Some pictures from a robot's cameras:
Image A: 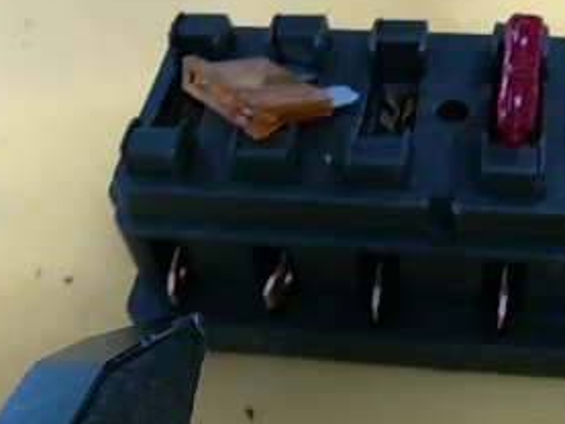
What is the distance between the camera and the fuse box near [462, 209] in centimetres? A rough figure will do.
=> Approx. 10 cm
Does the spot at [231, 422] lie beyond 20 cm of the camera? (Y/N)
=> N
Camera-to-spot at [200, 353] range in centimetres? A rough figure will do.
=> Approx. 11 cm
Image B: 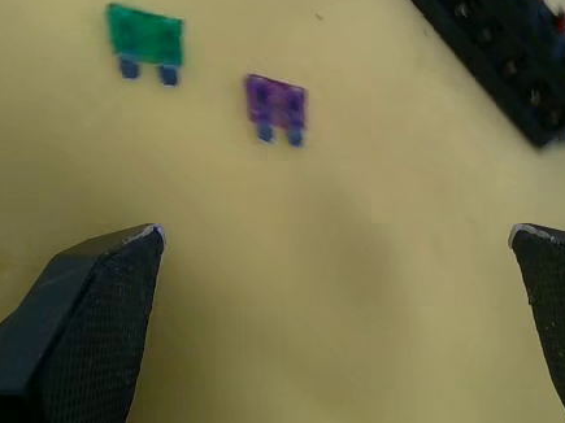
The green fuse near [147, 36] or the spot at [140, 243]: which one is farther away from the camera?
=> The green fuse near [147, 36]
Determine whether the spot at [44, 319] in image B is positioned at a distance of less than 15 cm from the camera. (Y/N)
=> Y
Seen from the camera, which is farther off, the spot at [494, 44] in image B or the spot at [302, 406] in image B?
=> The spot at [494, 44] in image B
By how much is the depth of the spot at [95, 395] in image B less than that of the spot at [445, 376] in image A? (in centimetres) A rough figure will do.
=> 5 cm
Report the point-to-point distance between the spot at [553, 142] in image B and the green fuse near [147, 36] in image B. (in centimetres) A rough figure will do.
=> Approx. 19 cm
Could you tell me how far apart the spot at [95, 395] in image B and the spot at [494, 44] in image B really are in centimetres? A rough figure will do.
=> Approx. 20 cm
